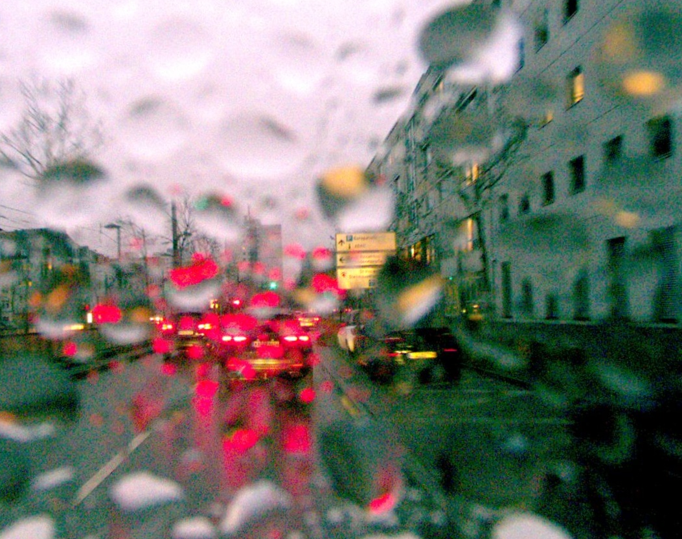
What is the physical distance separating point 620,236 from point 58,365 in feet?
63.2

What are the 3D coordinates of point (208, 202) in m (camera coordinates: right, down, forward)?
(-9.14, -4.42, 41.58)

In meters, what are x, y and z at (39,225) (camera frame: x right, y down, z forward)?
(-8.14, -1.18, 15.97)

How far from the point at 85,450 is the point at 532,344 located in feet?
42.4

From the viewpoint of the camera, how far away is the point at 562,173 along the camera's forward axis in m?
28.2

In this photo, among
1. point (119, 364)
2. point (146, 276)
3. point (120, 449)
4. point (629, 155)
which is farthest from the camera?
point (146, 276)

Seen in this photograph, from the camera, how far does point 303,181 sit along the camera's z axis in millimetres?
28415

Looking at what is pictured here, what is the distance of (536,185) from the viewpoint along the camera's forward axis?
30.9 meters

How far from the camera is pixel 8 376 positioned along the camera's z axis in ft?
39.0

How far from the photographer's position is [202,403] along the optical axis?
10863 millimetres

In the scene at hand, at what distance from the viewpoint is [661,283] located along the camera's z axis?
2200cm

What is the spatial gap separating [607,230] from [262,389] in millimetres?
17717

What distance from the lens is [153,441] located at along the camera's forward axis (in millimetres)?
7349

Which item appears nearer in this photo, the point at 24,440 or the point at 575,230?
the point at 24,440

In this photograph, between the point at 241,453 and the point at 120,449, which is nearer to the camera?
the point at 120,449

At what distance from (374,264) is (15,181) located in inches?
675

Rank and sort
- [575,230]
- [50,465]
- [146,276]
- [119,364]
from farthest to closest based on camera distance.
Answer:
[146,276]
[575,230]
[119,364]
[50,465]

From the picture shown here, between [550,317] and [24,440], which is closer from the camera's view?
[24,440]

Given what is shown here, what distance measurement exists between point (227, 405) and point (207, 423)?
473 millimetres

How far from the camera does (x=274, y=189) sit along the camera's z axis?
28.4 meters

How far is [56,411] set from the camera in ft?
30.5

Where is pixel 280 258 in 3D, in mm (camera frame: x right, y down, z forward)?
(-2984, -471, 28678)

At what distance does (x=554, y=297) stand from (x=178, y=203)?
78.7ft
